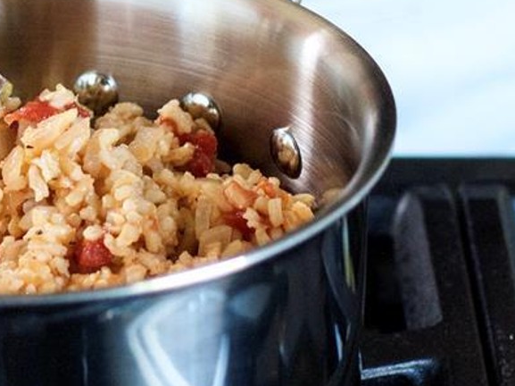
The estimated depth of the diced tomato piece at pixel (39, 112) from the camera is 66cm.
